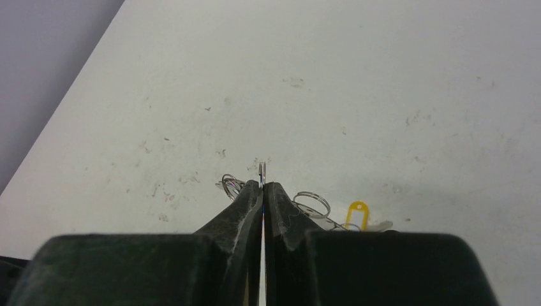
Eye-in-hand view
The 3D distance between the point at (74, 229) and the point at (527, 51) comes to 725mm.
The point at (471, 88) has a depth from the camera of 336mm.
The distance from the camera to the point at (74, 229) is 490mm.
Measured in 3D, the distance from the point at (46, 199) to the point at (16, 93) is 281mm.
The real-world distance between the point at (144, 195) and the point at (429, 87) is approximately 455mm.
